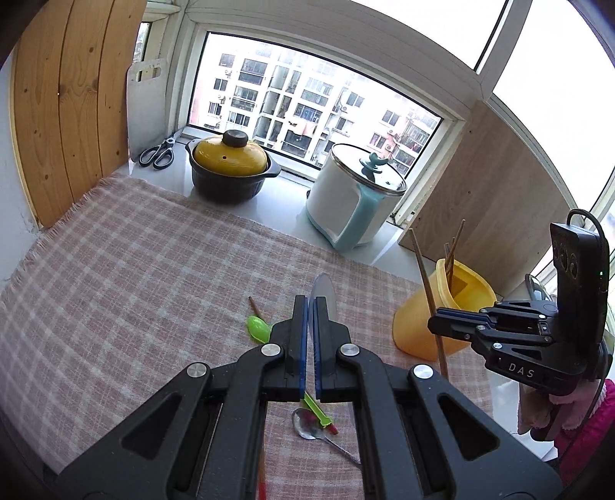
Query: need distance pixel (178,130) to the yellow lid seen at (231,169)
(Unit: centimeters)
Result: 34 centimeters.
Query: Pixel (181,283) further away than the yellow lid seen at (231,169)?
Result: No.
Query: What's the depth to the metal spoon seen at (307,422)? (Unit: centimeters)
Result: 22 centimeters.
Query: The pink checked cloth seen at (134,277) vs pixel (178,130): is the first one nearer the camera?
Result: Yes.
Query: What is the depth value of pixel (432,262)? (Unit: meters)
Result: 0.57 meters.
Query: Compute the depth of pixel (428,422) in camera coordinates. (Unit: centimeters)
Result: 5 centimeters.
